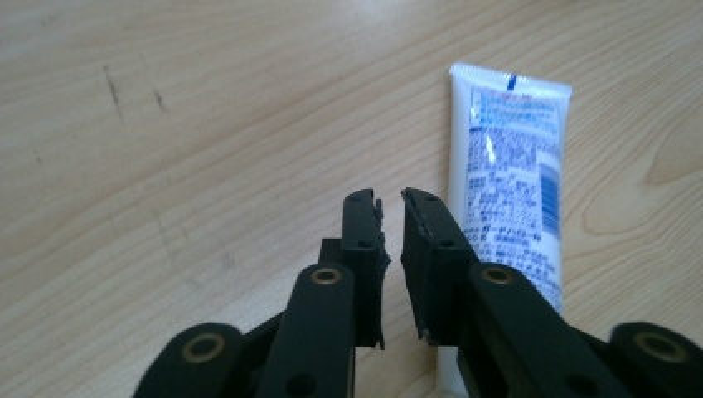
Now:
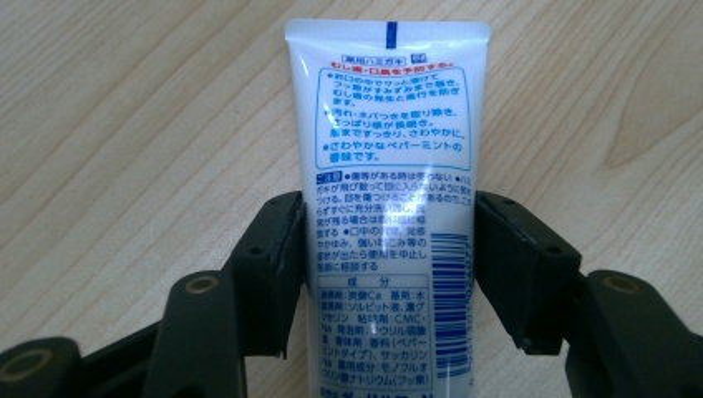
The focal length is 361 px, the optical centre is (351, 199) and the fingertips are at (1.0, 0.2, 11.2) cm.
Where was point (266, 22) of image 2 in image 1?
[434, 66]
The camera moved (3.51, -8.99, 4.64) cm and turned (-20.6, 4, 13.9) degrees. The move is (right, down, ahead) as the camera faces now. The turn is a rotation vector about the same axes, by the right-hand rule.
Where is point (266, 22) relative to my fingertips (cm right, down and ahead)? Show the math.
Match in image 1: (434, 66)
Lens distortion: small
Corrected for the turn = (434, 66) rotated by (20.6, -4, -13.9) degrees = (364, -127)
Parallax in y = -127 − 22 = -149 px
Pixels from centre = -127 − 199 = -326 px
Depth = (focal length × move down − pixels from centre × move ahead) / parallax = (361 × (-8.99) − (-326) × 4.64) / (-149) = (-3245.39 − (-1512.64)) / (-149) = -1732.75 / (-149) = 11.6 cm
Right of the camera = (x − centre x) × depth / focal length = (266 − 351) × 11.6 / 361 = -2.7 cm
Down from the camera = (y − centre y) × depth / focal length = (22 − 199) × 11.6 / 361 = -5.7 cm
From the fingertips = (right, down, depth) − fingertips = (-2.7, -5.7, 11.6) − (1.0, 0.2, 11.2) = (-3.7, -5.9, 0.4) cm
Is that point where the fingertips would close? no
